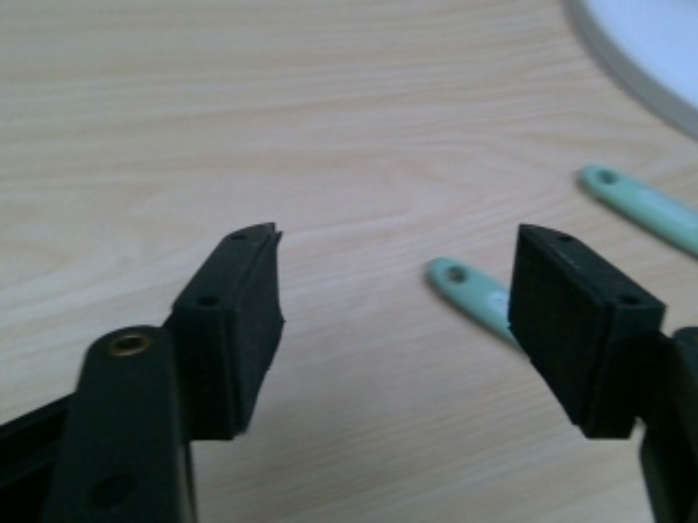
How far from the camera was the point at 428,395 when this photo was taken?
14.1cm

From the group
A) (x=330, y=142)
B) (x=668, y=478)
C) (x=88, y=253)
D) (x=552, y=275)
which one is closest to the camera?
(x=668, y=478)

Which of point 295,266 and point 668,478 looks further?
point 295,266

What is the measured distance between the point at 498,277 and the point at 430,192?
0.135 ft

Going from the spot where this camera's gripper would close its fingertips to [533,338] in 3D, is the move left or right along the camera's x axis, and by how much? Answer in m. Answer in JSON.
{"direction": "right", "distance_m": 0.025}

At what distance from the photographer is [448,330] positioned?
152mm

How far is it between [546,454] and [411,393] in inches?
1.69

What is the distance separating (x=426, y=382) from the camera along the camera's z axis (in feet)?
0.468

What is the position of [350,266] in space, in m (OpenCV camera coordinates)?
(0.001, 0.002, 0.160)

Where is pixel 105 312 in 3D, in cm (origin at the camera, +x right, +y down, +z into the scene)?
(-7.2, 1.5, 14.3)

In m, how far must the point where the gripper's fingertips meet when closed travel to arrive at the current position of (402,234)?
0.059

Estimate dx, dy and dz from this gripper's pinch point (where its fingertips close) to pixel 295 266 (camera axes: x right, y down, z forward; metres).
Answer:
(-0.031, 0.000, 0.046)

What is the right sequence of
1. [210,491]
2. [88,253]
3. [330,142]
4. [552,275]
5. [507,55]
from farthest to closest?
1. [507,55]
2. [330,142]
3. [88,253]
4. [210,491]
5. [552,275]

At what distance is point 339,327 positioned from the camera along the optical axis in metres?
0.148

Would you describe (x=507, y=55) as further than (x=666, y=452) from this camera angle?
Yes

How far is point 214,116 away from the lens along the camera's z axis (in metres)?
0.186

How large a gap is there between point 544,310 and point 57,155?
167mm

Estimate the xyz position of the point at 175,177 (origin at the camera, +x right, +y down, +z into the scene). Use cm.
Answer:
(-6.1, -3.0, 17.0)

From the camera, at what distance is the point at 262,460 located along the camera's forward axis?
127 millimetres

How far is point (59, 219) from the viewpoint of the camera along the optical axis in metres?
0.157

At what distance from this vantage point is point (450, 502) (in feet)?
0.415

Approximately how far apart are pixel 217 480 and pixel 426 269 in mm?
90

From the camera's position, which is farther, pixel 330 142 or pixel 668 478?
pixel 330 142

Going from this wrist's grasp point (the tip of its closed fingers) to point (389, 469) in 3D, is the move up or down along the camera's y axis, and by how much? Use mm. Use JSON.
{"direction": "down", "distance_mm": 55}

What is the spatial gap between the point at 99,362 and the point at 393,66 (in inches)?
7.36

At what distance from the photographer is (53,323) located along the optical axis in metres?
0.139

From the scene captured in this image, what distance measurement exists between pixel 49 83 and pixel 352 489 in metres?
0.183
